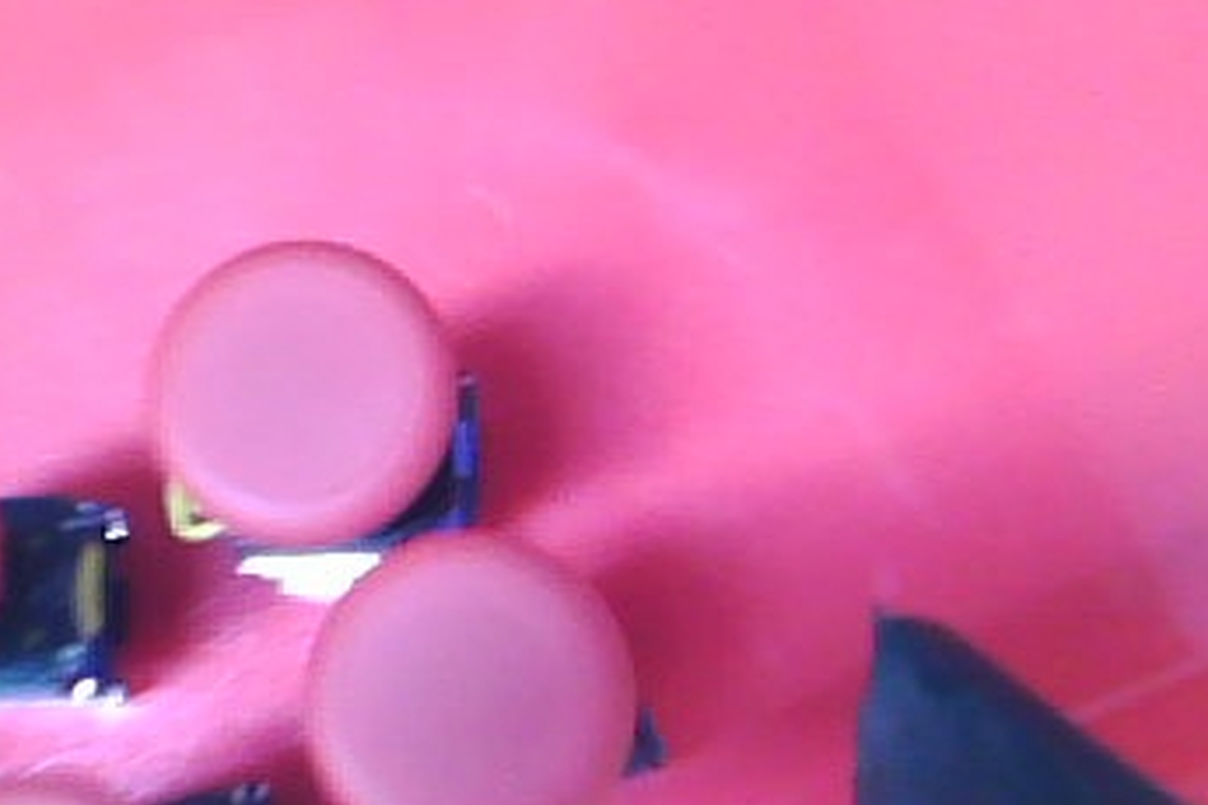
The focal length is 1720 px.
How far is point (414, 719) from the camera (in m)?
0.20
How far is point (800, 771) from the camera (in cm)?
26.2
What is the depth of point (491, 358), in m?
0.28
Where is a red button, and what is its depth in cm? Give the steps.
Position in the image: (467, 677)
Opposite edges: (318, 772), (613, 625)
Apparent size = sqrt((613 - 318)^2 + (772 - 625)^2) = 330 px
Physical size ≈ 3.8 cm
Depth = focal length * physical size / apparent size = 1720 * 3.8 / 330 = 19.8 cm
